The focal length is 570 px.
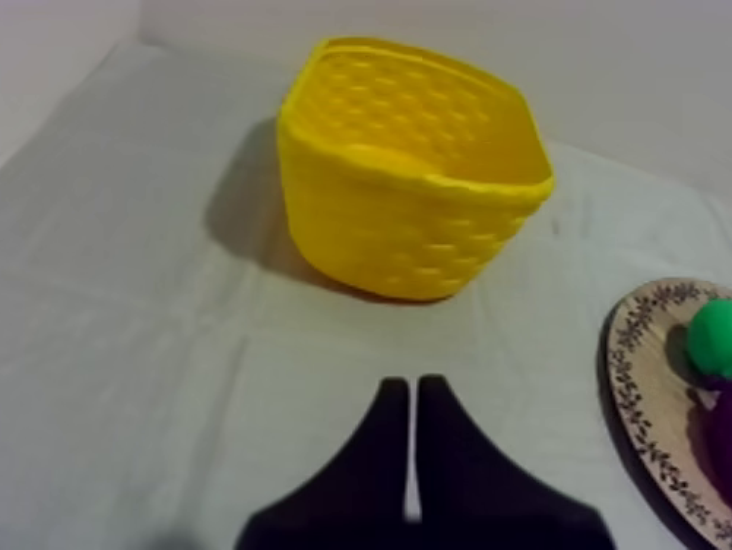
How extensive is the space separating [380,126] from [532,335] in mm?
255

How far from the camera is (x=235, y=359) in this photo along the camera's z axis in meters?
0.343

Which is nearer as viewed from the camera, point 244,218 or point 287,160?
point 287,160

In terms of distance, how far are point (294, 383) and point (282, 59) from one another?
0.460 m

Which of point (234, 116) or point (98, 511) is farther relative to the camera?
point (234, 116)

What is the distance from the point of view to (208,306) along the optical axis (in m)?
0.369

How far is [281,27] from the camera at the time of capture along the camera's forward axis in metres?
0.629

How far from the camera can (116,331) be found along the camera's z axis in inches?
13.23

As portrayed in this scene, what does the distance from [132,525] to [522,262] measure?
0.373 metres

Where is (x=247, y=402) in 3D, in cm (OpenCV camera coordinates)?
(-7.0, 7.5, 32.1)

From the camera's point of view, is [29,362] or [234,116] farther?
[234,116]

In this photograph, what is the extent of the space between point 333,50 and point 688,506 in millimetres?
455

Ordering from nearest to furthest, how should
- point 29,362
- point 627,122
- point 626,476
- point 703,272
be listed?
1. point 29,362
2. point 626,476
3. point 703,272
4. point 627,122

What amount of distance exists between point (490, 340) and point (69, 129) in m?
0.436

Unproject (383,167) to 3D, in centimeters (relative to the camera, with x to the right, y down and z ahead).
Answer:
(1.0, -6.2, 32.5)

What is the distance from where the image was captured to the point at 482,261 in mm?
394

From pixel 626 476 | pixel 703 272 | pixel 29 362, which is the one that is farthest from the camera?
pixel 703 272

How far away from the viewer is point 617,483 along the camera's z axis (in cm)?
32.7

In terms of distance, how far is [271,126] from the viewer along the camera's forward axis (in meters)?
0.560

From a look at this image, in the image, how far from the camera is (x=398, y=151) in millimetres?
554

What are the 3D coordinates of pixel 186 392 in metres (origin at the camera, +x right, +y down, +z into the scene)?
(-0.106, 0.069, 0.316)

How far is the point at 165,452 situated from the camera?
28.5 centimetres

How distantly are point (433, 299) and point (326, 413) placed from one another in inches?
5.35
